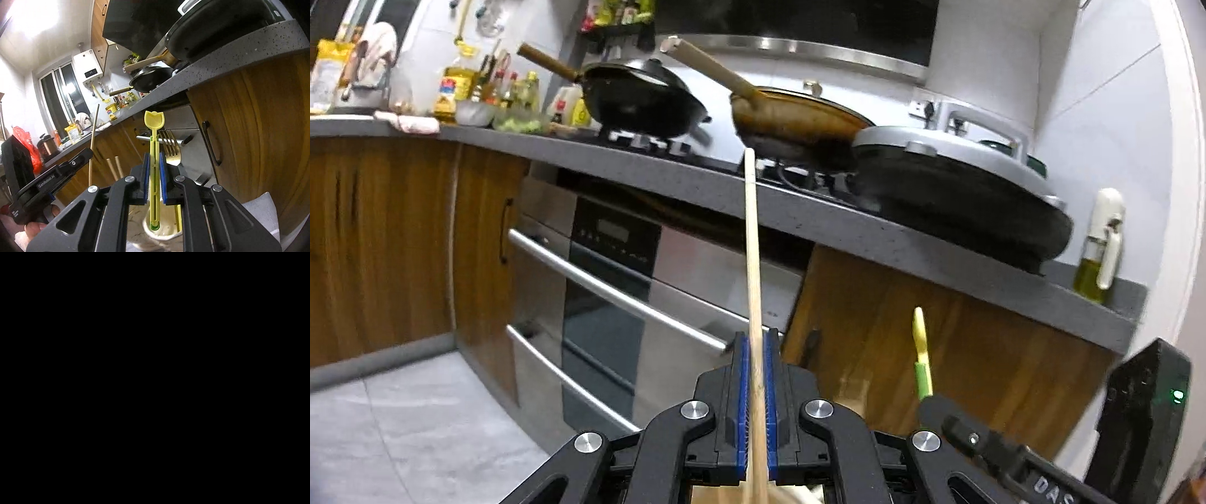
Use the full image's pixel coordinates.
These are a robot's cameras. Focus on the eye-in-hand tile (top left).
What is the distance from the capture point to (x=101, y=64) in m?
1.416

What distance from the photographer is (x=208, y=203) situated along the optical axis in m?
0.061

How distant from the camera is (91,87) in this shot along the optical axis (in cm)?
160.5

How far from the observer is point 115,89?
5.473 feet

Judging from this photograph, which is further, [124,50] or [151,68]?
[124,50]

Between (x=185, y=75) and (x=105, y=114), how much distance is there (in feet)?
5.197

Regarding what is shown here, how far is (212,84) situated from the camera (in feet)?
0.731

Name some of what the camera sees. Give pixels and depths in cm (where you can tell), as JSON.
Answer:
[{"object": "yellow plastic spoon", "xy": [154, 124], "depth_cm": 14.4}, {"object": "gold fork", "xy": [170, 153]}]

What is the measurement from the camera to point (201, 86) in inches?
9.83

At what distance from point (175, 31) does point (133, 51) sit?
1.132 m

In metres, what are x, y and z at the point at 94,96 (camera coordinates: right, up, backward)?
(-0.906, 0.470, -1.633)

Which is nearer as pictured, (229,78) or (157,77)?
(229,78)

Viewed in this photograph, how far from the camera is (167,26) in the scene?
67.0 centimetres

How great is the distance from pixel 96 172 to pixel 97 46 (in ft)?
5.243

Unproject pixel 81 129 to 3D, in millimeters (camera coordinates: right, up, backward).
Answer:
(-944, -41, -1364)

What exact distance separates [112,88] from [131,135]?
0.915 m

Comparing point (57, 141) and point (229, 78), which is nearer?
point (229, 78)

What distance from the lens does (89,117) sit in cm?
151.3
